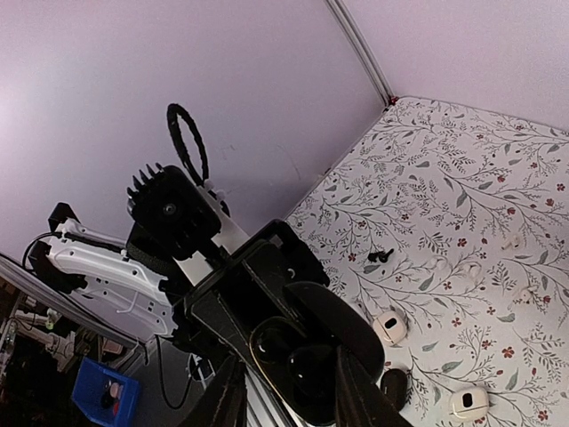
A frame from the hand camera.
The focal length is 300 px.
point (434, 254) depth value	46.2 centimetres
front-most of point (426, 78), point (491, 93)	point (491, 93)
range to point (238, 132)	68.4 centimetres
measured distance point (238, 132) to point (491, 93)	58.1 centimetres
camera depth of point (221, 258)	19.6 centimetres
